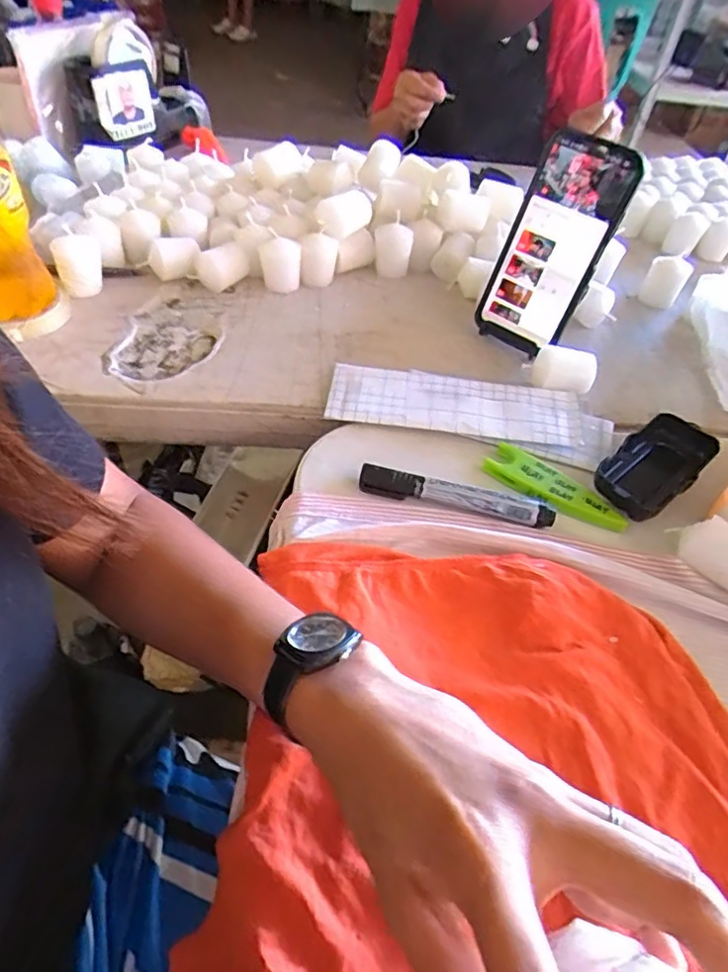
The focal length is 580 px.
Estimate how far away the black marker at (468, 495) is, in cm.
39.9
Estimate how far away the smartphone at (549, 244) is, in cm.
48.3
